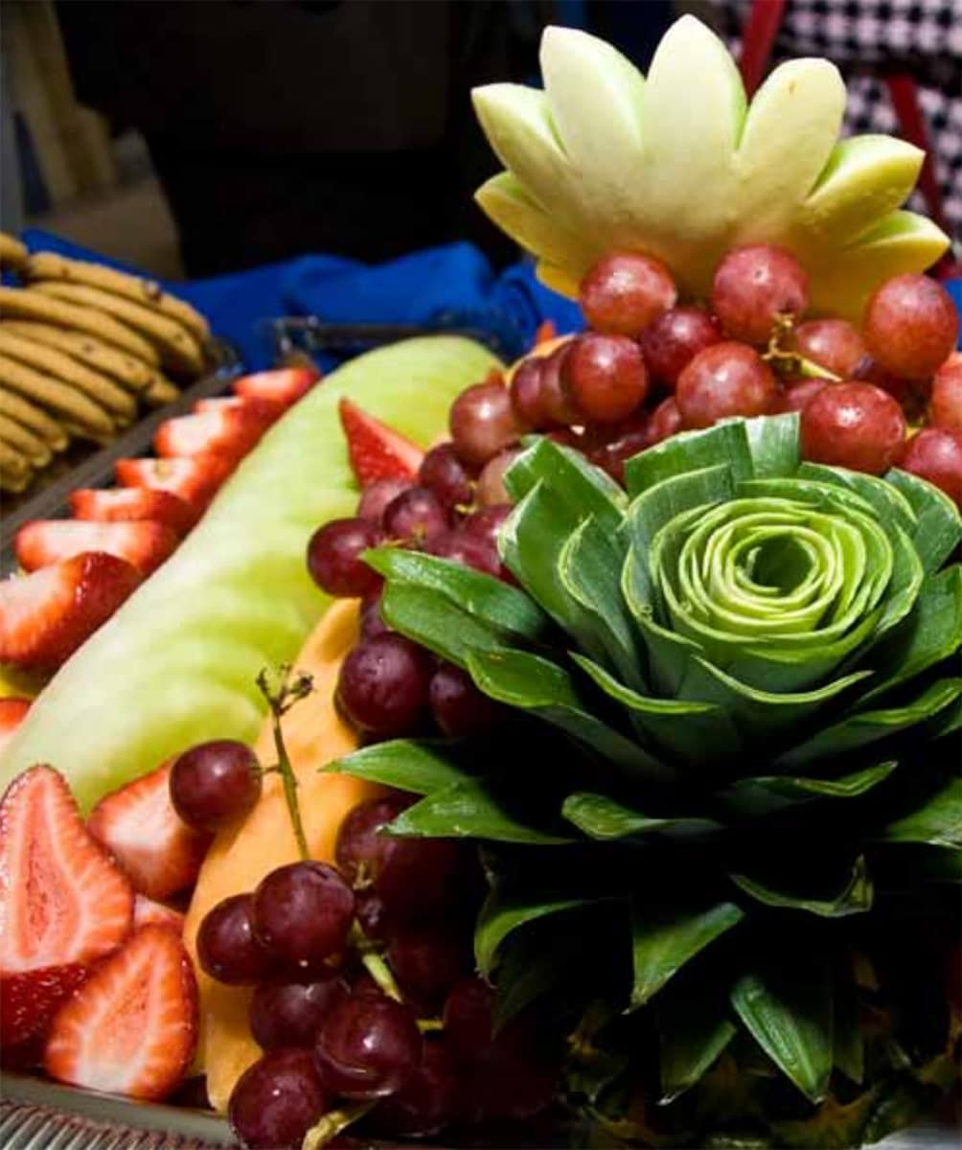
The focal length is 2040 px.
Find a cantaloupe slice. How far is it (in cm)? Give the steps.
Pixel: (274, 839)
Endpoints: (212, 1104), (350, 604)
Apparent span = √((350 - 212)² + (1104 - 604)²) = 519 px
Real span ≈ 12.9 cm
Distance from the camera = focal length × real span / apparent span = 2040 × 12.9 / 519 = 50.7 cm
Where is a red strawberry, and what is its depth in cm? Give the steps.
Pixel: (128, 1020)
Endpoints: (85, 1085), (182, 944)
Apparent span = √((182 - 85)² + (1085 - 944)²) = 171 px
Real span ≈ 4.0 cm
Distance from the camera = focal length × real span / apparent span = 2040 × 4.0 / 171 = 47.7 cm
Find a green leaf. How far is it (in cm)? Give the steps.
Pixel: (560, 707)
Endpoints: (470, 655), (673, 778)
Apparent span = √((673 - 470)² + (778 - 655)²) = 237 px
Real span ≈ 4.9 cm
Distance from the camera = focal length × real span / apparent span = 2040 × 4.9 / 237 = 42.2 cm
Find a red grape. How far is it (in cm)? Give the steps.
Pixel: (367, 1046)
Endpoints: (321, 1081), (412, 1013)
Apparent span = √((412 - 321)² + (1081 - 1013)²) = 114 px
Real span ≈ 2.5 cm
Distance from the camera = focal length × real span / apparent span = 2040 × 2.5 / 114 = 44.7 cm
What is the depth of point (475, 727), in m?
0.459
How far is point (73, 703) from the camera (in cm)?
53.3
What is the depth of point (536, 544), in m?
0.431
